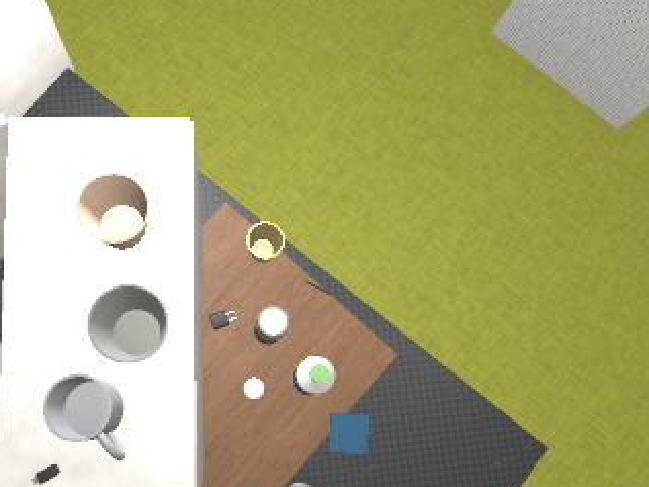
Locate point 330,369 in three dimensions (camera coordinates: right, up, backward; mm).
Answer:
(10, -216, -1170)

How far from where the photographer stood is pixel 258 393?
1.203 metres

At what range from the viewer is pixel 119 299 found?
79.2 centimetres

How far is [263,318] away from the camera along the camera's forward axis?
1.152m

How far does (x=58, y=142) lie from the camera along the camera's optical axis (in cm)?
88.0

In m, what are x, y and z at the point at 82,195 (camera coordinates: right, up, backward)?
(-0.281, 0.056, -0.790)

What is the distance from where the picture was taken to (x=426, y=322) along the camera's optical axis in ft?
7.183

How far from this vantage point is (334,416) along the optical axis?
1.253 metres

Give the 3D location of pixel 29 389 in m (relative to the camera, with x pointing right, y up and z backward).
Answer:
(-0.358, -0.177, -0.797)

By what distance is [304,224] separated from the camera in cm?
221.0

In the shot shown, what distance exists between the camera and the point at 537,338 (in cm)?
223.0

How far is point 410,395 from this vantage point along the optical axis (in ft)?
4.239

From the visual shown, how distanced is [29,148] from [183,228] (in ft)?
0.731
